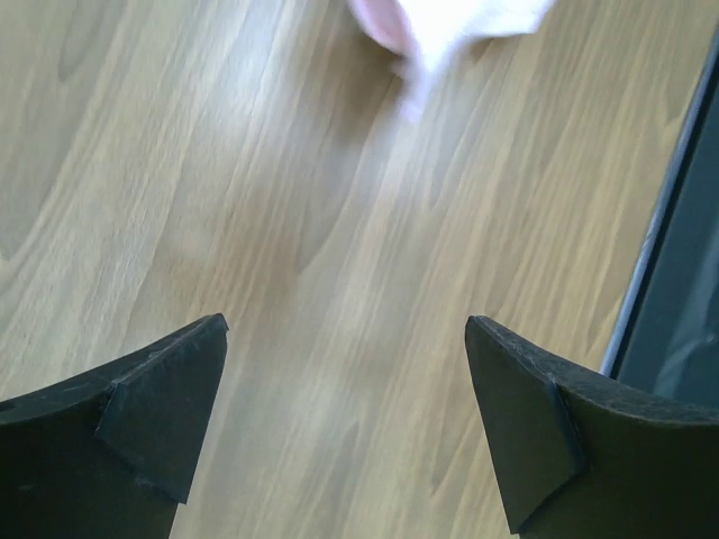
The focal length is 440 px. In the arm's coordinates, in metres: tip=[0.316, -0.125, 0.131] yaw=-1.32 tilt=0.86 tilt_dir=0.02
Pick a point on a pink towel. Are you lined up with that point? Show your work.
Pink towel: pixel (408, 23)
Where the gripper would land if lowered straight down: (301, 292)
Error right in the image ≈ 0.056 m
Error up in the image ≈ 0.150 m
Image right, in the arm's axes = (cos(yaw), sin(yaw)) = (cos(-1.32), sin(-1.32)) = (0.248, -0.969)
Image up, in the arm's axes = (-sin(yaw), cos(yaw)) = (0.969, 0.248)
Move = error right × image right + error up × image up = 0.056 × (0.248, -0.969) + 0.150 × (0.969, 0.248) = (0.159, -0.017) m
Goal = tip + move = (0.316, -0.125) + (0.159, -0.017) = (0.475, -0.142) m
Distance to move = √(0.159² + (-0.017)²) = 0.160 m
Lined up (within 0.02 m)? 0.160 ≥ 0.02, so no
